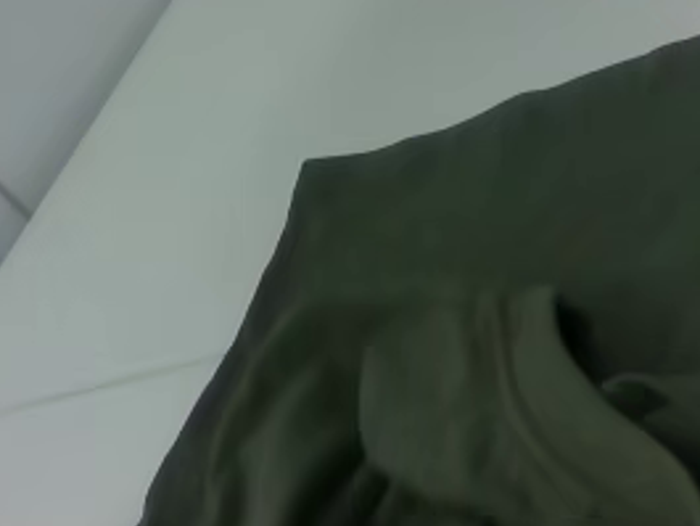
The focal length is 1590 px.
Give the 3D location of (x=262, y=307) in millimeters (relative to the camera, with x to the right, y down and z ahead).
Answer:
(-39, 20, 724)

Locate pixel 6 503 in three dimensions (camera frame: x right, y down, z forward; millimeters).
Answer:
(-174, 122, 813)

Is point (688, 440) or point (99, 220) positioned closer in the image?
point (688, 440)

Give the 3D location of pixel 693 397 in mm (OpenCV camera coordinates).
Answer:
(100, 39, 488)

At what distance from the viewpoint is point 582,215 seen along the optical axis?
1.962ft

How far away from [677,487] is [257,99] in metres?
0.548

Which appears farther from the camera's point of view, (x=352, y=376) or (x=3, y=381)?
(x=3, y=381)

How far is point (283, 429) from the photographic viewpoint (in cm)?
64.0

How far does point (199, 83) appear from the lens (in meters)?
1.068

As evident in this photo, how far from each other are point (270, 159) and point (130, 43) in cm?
41.2

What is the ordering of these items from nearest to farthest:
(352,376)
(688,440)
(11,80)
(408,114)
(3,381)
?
(688,440) → (352,376) → (408,114) → (3,381) → (11,80)

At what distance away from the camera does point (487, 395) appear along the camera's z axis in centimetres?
55.1

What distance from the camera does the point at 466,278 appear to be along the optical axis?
2.050 ft

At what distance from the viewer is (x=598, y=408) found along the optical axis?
0.490 meters

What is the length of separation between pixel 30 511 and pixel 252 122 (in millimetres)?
276

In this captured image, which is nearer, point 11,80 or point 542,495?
point 542,495

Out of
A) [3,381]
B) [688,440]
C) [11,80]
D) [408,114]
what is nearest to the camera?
[688,440]

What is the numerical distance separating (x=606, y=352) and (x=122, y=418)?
12.64 inches

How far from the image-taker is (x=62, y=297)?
3.190 feet

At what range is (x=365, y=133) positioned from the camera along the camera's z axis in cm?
80.1

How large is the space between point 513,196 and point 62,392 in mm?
329

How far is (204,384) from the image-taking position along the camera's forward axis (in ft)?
2.442

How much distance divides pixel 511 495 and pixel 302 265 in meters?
0.237
